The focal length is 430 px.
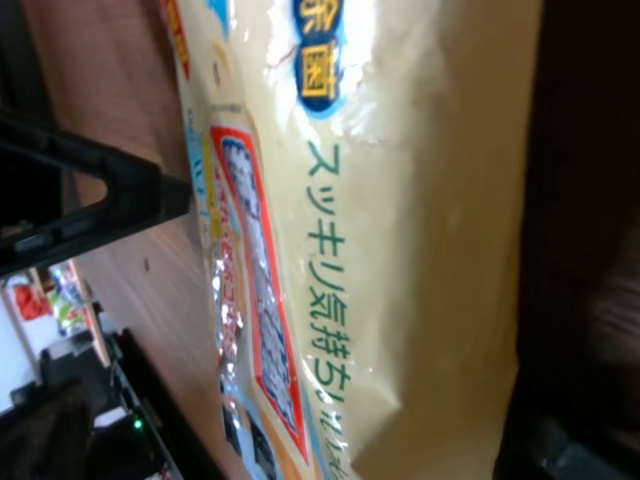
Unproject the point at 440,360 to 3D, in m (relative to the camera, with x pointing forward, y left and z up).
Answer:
(0.065, -0.018, -0.018)

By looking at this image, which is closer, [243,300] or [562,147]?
[562,147]

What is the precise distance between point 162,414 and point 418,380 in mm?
440

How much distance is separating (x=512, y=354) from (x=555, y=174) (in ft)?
0.10

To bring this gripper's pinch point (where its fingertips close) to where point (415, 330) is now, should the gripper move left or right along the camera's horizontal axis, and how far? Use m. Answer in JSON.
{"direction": "right", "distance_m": 0.020}

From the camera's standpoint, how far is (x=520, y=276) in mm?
84

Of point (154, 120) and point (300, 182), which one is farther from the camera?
point (154, 120)

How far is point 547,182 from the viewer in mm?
74

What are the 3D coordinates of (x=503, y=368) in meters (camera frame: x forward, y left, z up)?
(0.073, -0.030, -0.021)

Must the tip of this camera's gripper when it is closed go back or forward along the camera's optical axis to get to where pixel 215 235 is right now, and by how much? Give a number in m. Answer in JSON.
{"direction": "forward", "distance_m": 0.046}

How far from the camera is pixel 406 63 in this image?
0.05 metres

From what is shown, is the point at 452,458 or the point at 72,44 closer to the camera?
the point at 452,458

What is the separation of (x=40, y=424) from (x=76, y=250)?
6.0 centimetres

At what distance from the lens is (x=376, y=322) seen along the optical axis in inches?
2.44

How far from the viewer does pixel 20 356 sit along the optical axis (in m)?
2.80

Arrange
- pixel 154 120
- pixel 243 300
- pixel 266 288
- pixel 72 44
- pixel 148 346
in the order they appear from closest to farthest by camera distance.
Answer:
pixel 266 288 < pixel 243 300 < pixel 154 120 < pixel 72 44 < pixel 148 346

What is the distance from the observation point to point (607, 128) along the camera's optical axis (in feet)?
0.21

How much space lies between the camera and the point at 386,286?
0.195ft

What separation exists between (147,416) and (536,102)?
0.43 meters

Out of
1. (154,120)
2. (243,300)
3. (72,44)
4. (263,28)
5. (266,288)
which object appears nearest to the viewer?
(263,28)

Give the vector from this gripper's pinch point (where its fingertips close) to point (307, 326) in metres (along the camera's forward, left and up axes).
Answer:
(-0.024, -0.004, 0.021)

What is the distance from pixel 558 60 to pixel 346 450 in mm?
70

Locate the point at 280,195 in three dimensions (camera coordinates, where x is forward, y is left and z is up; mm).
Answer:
(68, 6, 7)

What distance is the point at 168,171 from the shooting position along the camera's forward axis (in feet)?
0.71

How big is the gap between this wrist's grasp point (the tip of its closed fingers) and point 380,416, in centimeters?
3.3

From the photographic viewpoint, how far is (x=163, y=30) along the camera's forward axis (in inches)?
6.65

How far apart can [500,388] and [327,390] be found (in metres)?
0.03
